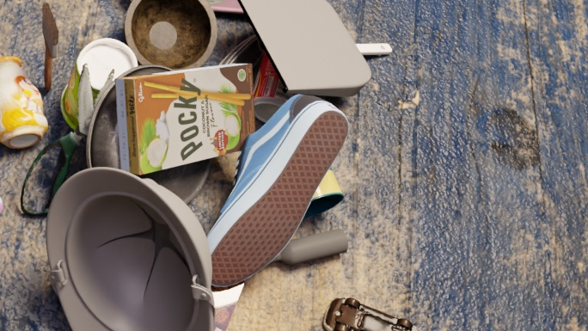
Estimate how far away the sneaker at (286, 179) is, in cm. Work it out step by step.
Edges: (318, 98), (216, 288)
True size parallel to the image plane ≈ 24.8 cm
Size in pixels = √((318 − 216)² + (288 − 98)²) = 216 px
Focal length ≈ 790 px
Distance = focal length × true size / size in pixels = 790 × 24.8 / 216 = 90.7 cm
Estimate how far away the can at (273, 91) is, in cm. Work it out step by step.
Edges: (266, 53), (258, 121)
True size parallel to the image plane ≈ 9.0 cm
Size in pixels = √((266 − 258)² + (121 − 53)²) = 68 px
Distance = focal length × true size / size in pixels = 790 × 9.0 / 68 = 104.6 cm
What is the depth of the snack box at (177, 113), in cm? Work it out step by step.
Edges: (117, 119), (254, 119)
True size parallel to the image plane ≈ 15.4 cm
Size in pixels = 254 − 117 = 137 px
Distance = focal length × true size / size in pixels = 790 × 15.4 / 137 = 88.8 cm
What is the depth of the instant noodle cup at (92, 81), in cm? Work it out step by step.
Edges: (124, 43), (66, 122)
True size parallel to the image plane ≈ 11.9 cm
Size in pixels = √((124 − 66)² + (122 − 43)²) = 98 px
Distance = focal length × true size / size in pixels = 790 × 11.9 / 98 = 95.9 cm
